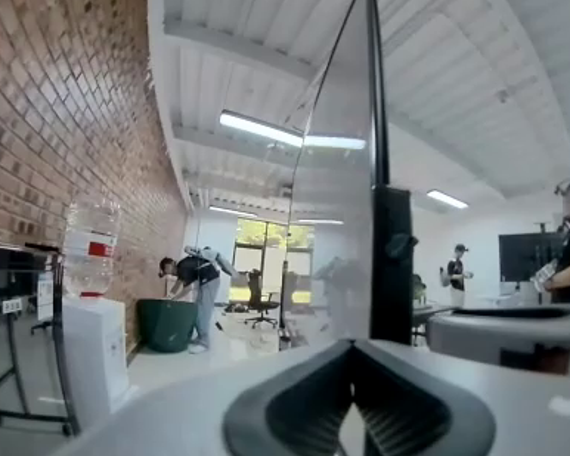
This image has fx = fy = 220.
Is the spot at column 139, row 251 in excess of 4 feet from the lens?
yes

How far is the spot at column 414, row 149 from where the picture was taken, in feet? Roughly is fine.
8 feet

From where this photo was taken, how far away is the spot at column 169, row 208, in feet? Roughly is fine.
11 feet

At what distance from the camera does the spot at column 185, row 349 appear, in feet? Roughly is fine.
7 feet

